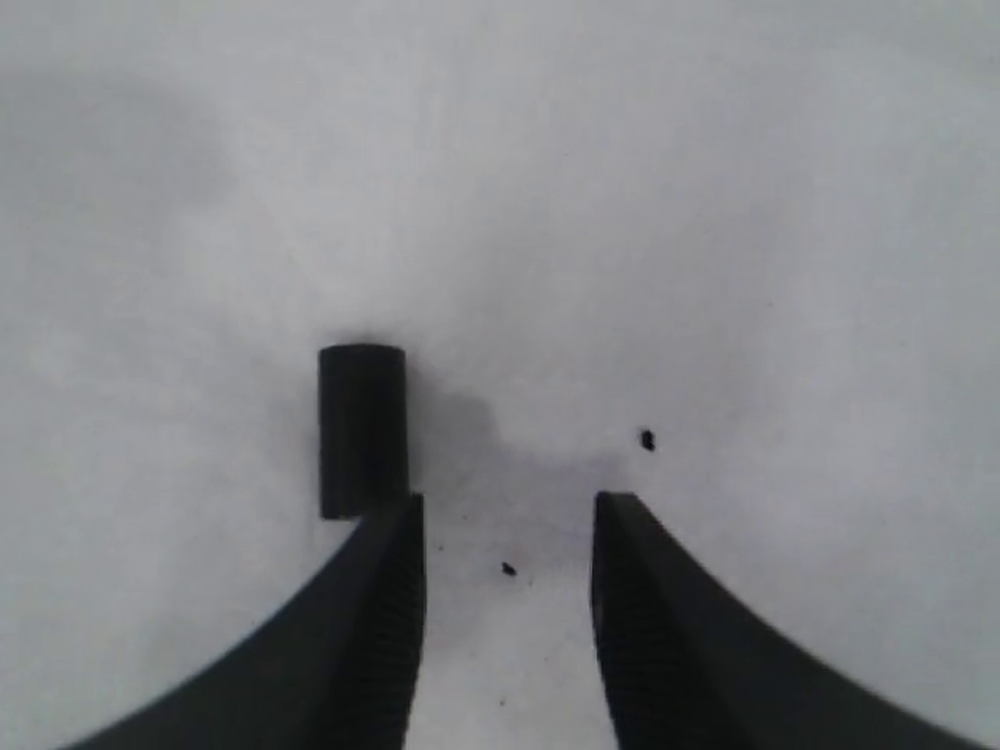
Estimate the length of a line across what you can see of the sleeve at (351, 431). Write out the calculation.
Real span ≈ 1.7 cm
Opposite edges: (320, 432), (407, 430)
Apparent span = sqrt((407 - 320)^2 + (432 - 430)^2) = 87 px
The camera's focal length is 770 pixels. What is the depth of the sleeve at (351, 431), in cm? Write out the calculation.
Distance from the camera = focal length * real span / apparent span = 770 * 1.7 / 87 = 15.0 cm
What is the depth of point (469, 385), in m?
0.17
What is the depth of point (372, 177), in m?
0.17
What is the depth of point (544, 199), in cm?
17.7
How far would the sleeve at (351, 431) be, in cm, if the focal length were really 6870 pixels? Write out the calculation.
Distance from the camera = focal length * real span / apparent span = 6870 * 1.7 / 87 = 134.2 cm
